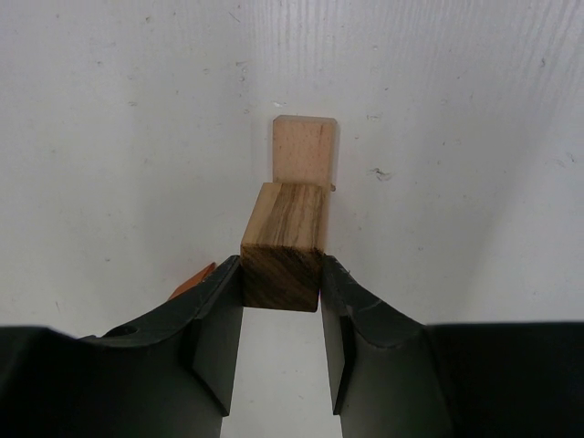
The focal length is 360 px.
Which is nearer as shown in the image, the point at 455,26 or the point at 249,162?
the point at 455,26

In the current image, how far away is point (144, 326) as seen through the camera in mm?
77

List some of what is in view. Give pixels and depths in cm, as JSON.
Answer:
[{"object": "dark block", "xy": [281, 265], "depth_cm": 13.2}, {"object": "pale block", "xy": [304, 151], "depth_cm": 17.7}]

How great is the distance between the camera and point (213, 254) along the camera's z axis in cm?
23.5

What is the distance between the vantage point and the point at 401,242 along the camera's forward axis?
8.03 inches

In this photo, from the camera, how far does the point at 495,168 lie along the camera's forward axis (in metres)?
0.175

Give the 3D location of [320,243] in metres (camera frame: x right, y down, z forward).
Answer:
(0.010, 0.007, 0.134)

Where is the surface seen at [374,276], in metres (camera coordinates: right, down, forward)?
(0.049, 0.032, 0.218)

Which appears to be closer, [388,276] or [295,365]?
[388,276]

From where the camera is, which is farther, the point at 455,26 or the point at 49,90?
the point at 49,90

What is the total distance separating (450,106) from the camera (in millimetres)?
167

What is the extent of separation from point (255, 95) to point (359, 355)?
15.4 cm

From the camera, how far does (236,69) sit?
17.8cm

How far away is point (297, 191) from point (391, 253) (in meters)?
0.077

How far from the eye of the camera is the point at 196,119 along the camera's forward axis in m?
0.194

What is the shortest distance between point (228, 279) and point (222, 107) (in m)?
0.110

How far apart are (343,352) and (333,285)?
0.032 metres

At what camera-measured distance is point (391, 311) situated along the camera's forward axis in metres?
0.087
